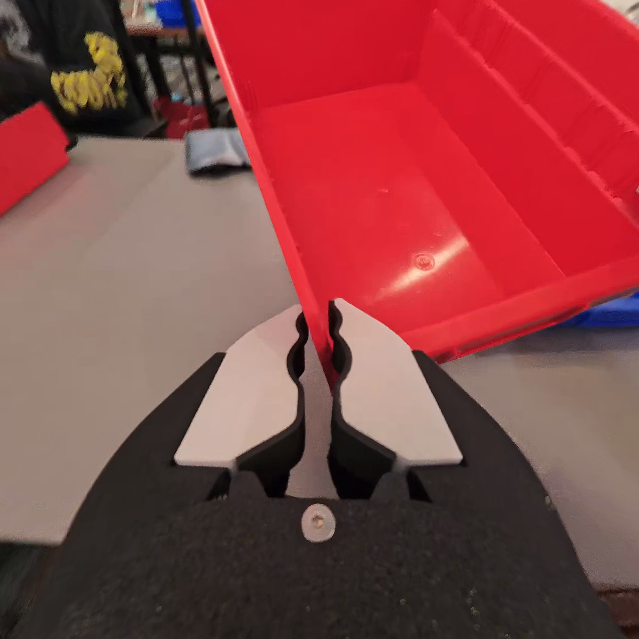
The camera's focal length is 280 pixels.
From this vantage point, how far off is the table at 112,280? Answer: 36.7 centimeters
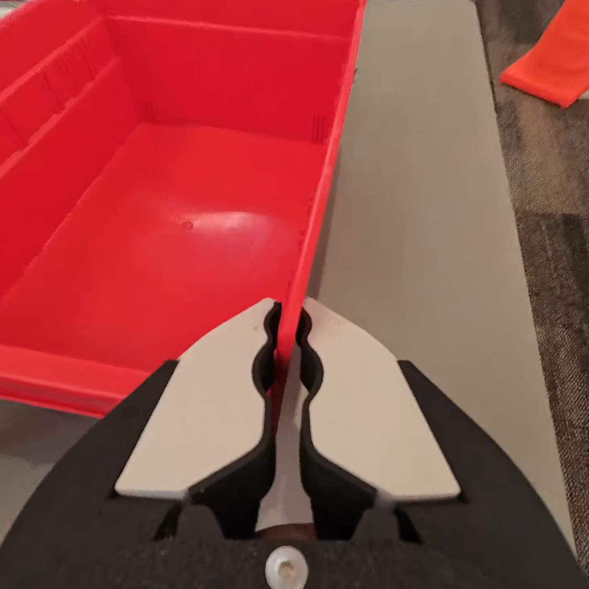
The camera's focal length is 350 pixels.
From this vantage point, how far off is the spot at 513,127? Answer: 138.2 centimeters
